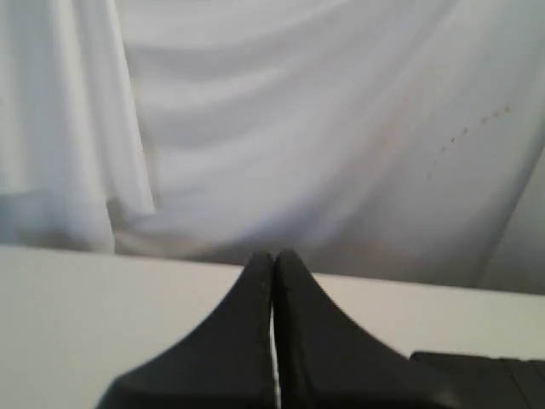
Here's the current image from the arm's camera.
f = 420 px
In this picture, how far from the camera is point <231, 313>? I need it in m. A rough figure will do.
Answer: 0.08 m
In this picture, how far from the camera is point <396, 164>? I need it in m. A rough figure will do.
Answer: 0.81 m
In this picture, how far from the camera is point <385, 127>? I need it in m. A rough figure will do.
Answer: 0.78 m
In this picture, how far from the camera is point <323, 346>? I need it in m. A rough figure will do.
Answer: 0.07 m
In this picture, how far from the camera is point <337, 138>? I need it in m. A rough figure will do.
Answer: 0.79 m
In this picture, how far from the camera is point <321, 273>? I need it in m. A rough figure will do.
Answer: 0.94 m
